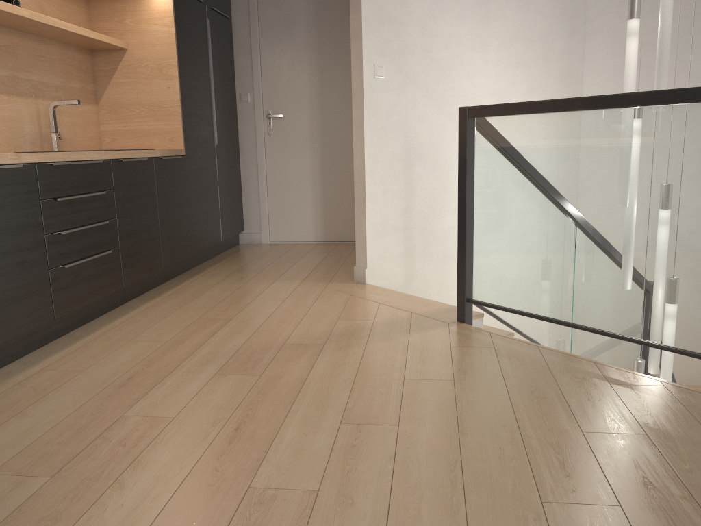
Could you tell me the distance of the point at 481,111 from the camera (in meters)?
2.64

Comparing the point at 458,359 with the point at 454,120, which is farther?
the point at 454,120

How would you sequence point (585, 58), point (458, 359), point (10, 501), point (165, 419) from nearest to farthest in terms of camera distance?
point (10, 501) → point (165, 419) → point (458, 359) → point (585, 58)

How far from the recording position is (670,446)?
1.69m

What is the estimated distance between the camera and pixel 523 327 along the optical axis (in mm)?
3212

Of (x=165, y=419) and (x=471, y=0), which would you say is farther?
(x=471, y=0)

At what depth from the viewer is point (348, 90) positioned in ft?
16.8

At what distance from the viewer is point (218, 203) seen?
4.80 meters

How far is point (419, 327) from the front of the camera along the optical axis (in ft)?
9.35

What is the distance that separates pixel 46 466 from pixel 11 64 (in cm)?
252

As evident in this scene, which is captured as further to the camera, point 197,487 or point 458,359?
point 458,359

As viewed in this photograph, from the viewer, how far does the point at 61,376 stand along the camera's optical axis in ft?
7.68

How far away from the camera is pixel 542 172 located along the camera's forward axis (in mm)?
2461

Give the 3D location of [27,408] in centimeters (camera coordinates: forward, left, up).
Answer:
(205, 109, -49)

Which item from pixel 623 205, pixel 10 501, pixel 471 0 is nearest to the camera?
pixel 10 501

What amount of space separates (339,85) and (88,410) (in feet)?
12.3

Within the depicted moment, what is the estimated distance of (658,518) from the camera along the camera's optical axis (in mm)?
1374

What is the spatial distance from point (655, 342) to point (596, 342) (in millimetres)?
1571

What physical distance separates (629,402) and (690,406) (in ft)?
0.59

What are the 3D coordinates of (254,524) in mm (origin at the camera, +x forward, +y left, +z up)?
(1390, 220, -598)

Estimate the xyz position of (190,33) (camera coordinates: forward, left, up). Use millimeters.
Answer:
(4244, 1118, 1601)

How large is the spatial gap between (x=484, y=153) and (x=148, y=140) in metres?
2.48

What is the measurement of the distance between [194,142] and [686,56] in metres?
3.82
